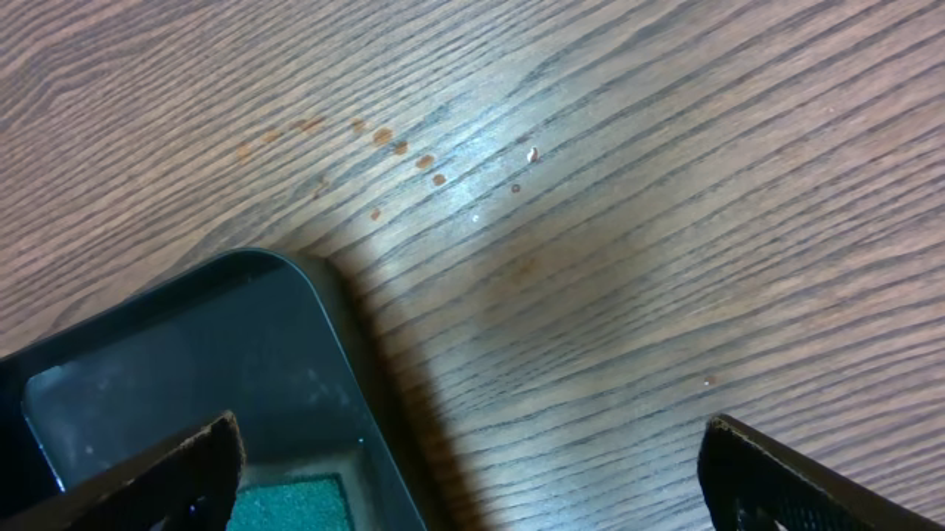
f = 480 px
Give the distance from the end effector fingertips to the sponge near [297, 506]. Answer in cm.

12.6cm.

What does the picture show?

A gripper's view of a wood-grain surface with brownish spots and a dark tray holding a green, rough-textured item.

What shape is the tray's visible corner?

Rounded

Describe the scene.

A dark tray with a rounded corner sits at the lower left on a brown wood-grain surface, with a green, rough-textured item partly visible inside it. Small reddish-brown spots are scattered on the surface beyond the tray. Two dark gripper fingers reach in from the bottom of the view.

